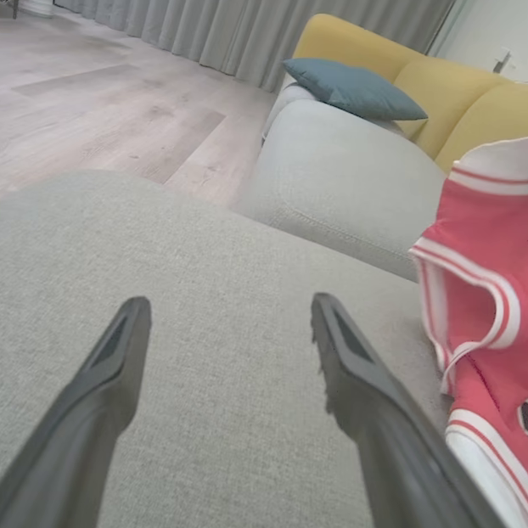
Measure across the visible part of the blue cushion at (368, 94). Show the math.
True size ≈ 63.6 cm
Edges: (284, 62), (426, 117)
Apparent size = sqrt((426 - 284)^2 + (117 - 62)^2) = 152 px
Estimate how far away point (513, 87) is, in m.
1.305
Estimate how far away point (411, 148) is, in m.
1.379
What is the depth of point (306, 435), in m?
0.241
